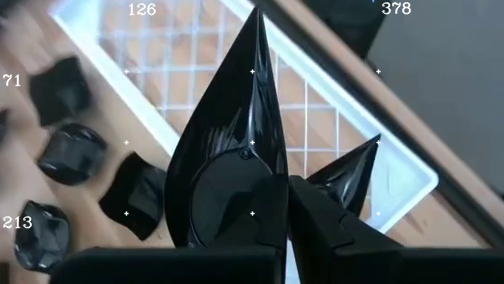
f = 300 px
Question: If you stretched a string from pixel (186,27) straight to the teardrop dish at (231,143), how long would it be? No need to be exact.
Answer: 0.18 m.

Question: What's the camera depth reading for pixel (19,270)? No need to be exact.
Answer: 0.43 m.

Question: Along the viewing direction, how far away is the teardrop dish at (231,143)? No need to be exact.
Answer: 0.12 m.

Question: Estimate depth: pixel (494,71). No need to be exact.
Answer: 1.00 m.

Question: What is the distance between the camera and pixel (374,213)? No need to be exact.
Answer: 0.22 m.

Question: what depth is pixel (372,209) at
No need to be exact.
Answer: 0.22 m.

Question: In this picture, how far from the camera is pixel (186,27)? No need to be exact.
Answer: 0.26 m.

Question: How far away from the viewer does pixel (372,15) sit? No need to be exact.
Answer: 0.76 m.

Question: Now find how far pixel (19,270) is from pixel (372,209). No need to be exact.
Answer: 0.49 m.

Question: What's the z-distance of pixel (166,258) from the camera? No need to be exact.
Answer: 0.04 m.

